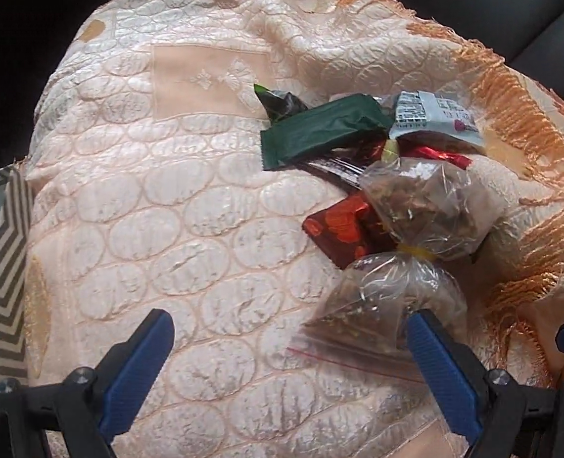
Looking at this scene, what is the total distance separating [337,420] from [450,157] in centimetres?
15.8

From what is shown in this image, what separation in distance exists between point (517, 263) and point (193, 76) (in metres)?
0.302

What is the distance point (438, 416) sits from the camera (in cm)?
13.6

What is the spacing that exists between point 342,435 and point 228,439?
0.182ft

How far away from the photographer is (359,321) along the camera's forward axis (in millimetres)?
128

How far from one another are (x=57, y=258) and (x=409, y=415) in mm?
223

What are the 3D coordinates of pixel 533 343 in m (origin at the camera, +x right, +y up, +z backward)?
(0.170, -0.079, -0.143)

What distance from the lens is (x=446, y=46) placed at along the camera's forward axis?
191 mm

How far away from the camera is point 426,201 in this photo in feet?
0.401

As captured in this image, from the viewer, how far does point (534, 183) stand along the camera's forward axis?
0.129 m

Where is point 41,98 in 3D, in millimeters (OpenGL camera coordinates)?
(-263, 141, -231)

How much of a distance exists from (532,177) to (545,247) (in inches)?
1.70

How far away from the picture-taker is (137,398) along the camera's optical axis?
0.075 meters

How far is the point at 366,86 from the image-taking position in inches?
9.59

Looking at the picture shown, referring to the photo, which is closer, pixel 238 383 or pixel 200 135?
pixel 238 383

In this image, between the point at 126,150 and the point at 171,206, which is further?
the point at 126,150

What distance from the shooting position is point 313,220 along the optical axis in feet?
0.557

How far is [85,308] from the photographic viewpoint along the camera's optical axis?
0.137 metres

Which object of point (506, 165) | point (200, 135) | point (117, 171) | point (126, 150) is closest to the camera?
point (506, 165)

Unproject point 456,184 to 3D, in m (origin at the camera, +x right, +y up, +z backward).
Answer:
(0.078, 0.020, -0.120)

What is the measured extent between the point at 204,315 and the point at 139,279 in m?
0.041

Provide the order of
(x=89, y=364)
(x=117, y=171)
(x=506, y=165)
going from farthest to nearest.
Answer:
(x=117, y=171) → (x=506, y=165) → (x=89, y=364)
